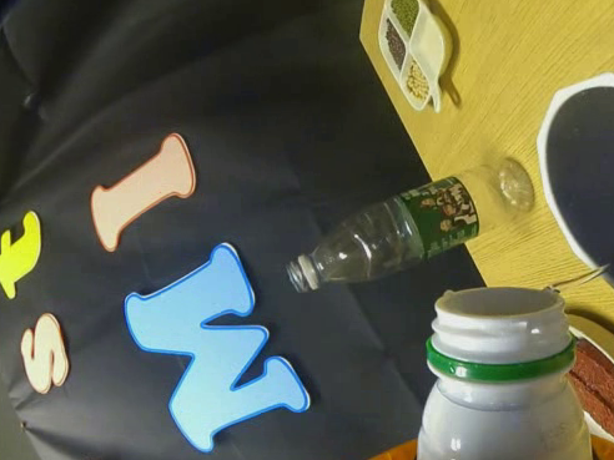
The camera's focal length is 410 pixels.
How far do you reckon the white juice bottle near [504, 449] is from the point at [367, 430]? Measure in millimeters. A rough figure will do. It's about 629 millimeters.
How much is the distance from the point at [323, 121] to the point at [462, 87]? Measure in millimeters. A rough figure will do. approx 471 millimeters
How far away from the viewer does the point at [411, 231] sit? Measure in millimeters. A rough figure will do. 311 millimeters.
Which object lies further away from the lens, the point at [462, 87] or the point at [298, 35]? The point at [298, 35], it's more distant.
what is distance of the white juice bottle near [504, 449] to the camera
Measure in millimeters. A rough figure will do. That's 76 millimeters.
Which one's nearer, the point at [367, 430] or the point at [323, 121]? The nearer one is the point at [367, 430].
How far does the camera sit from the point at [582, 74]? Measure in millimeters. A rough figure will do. 197 millimeters, roughly.
